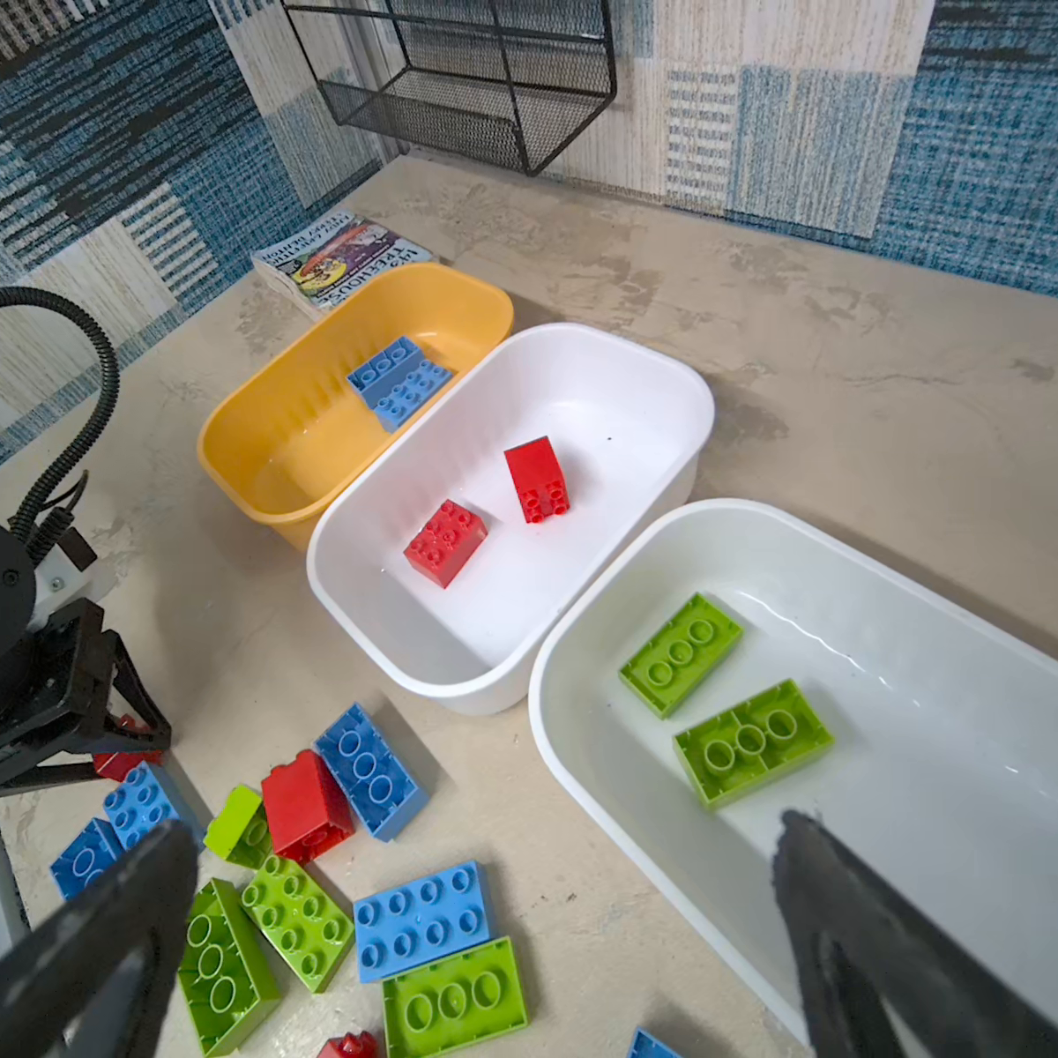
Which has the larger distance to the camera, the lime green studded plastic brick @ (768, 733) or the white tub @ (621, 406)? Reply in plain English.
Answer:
The white tub is further.
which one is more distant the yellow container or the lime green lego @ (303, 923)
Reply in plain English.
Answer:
The yellow container is the more distant one.
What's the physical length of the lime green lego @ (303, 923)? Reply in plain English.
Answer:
0.062 metres.
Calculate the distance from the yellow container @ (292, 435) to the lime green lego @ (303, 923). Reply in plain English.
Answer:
Roughly 0.346 metres.
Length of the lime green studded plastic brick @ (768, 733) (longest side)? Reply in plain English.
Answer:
0.065 metres, roughly.
